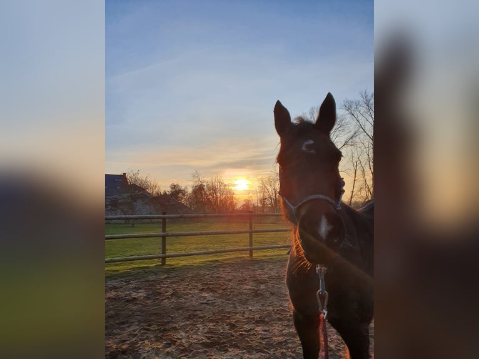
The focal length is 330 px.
The estimated length of the metal buckle is 17.7 cm.
The halter noseband sits 112.0 cm from the camera.
By my estimate, the metal buckle is 101.4 cm from the camera.
